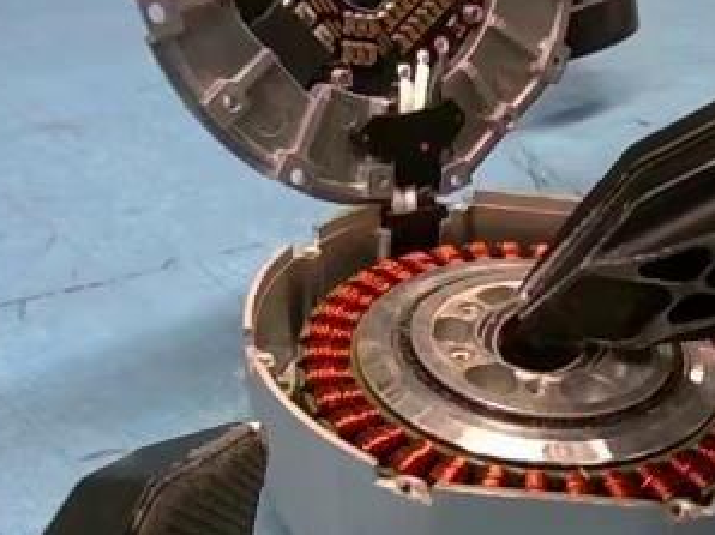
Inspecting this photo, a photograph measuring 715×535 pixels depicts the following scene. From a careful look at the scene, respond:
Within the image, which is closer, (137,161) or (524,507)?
(524,507)

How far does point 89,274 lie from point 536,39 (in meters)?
0.11

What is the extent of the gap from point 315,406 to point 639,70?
0.27 metres

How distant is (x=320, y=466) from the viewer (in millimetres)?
127

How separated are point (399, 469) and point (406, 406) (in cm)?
1.4

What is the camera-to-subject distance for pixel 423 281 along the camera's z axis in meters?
0.17

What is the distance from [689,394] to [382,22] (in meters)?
0.09

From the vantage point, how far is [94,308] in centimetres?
20.8

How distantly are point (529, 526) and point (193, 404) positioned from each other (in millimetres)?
85

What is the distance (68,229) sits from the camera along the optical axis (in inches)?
9.37

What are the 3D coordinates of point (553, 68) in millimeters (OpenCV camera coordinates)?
(40, -40, 193)

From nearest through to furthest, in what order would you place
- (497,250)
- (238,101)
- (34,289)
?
1. (238,101)
2. (497,250)
3. (34,289)

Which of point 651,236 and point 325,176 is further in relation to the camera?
point 325,176

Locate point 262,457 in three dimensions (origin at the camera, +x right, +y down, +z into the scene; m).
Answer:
(-0.011, 0.022, 0.109)

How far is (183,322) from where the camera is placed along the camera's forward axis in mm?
205

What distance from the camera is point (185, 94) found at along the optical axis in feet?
0.53

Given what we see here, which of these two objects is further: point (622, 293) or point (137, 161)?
point (137, 161)

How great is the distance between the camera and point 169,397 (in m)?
0.18

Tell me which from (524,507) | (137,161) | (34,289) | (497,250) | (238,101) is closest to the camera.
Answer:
(524,507)

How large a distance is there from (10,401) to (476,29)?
0.11 m

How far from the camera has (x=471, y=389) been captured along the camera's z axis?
0.464 ft

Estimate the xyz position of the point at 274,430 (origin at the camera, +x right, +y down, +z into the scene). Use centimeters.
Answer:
(-1.2, 2.3, 13.5)

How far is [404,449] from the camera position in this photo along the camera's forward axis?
0.431ft
